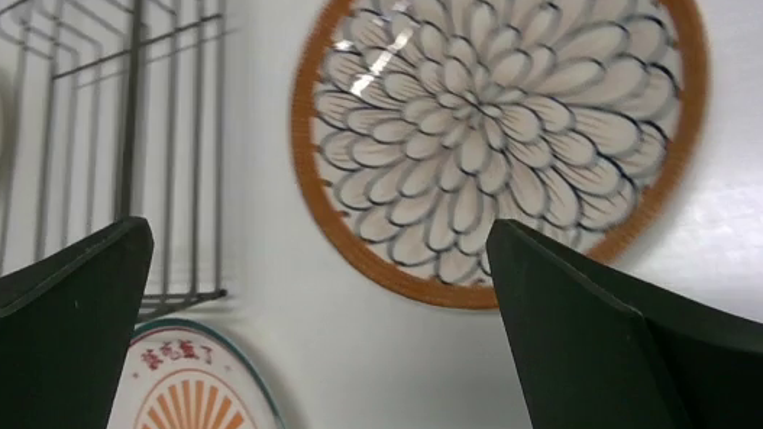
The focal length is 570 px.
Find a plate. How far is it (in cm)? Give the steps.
Location: (506, 63)
Edge pixels: (298, 177), (698, 13)
Size in the image = √((698 - 298)² + (177 - 13)²) = 432 px
Actual size ≈ 21.2 cm
Depth = focal length × actual size / size in the image = 570 × 21.2 / 432 = 28.0 cm
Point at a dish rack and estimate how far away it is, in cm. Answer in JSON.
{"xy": [100, 45], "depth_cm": 51.2}
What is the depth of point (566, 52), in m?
0.28
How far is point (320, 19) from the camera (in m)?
0.35
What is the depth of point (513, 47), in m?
0.30
